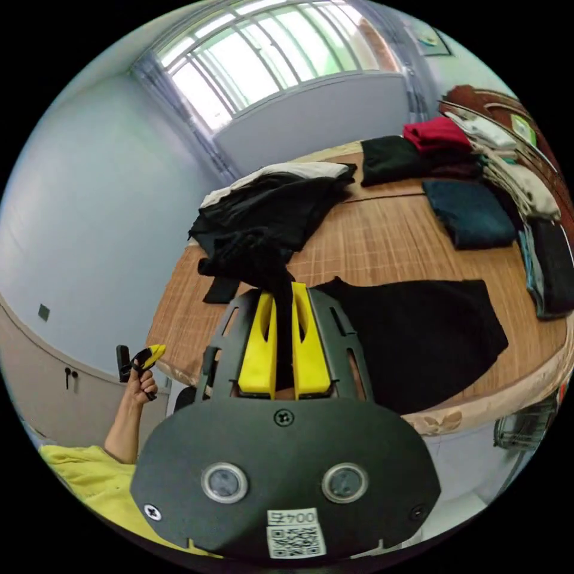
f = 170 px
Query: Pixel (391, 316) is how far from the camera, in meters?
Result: 0.37 meters
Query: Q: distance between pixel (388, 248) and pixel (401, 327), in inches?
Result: 11 inches
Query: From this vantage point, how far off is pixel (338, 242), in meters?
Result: 0.59 meters
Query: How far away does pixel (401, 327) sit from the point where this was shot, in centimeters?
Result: 35 centimeters
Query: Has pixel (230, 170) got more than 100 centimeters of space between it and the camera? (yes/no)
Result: yes
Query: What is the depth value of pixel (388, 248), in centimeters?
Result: 49 centimeters
